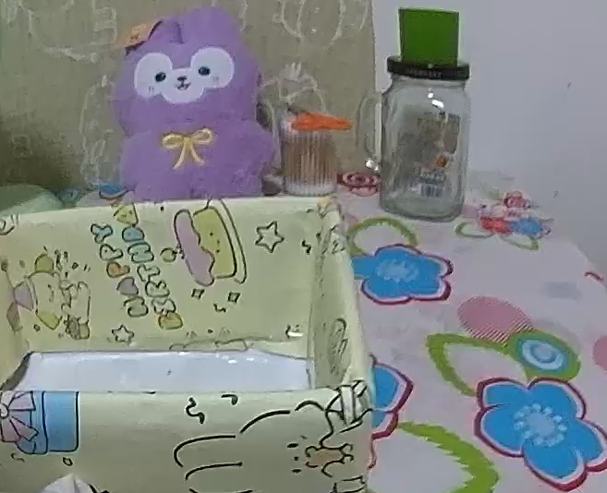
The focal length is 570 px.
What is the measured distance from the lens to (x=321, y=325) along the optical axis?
224mm

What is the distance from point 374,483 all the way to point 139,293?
154mm

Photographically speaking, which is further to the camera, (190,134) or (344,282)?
(190,134)

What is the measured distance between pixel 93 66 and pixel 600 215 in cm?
62.2

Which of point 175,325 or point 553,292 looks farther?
point 553,292

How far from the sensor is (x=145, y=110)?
0.488m

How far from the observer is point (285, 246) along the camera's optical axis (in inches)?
11.24

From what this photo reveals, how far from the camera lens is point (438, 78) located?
0.451 metres

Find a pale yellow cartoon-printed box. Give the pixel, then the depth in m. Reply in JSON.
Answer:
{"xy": [135, 434], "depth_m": 0.145}

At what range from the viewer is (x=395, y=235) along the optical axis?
0.477 m

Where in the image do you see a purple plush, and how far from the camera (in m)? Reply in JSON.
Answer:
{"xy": [188, 112], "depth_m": 0.481}

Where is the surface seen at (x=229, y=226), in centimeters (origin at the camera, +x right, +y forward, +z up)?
(-3.6, 28.1, 1.0)

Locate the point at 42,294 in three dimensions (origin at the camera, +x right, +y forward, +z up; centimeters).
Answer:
(-14.4, 29.0, -2.3)

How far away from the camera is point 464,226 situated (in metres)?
0.498

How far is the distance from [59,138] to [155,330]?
1.293 feet

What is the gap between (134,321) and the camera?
0.297 meters

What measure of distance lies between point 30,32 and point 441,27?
0.417m

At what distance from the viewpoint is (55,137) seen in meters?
0.595

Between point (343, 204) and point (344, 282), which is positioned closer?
point (344, 282)
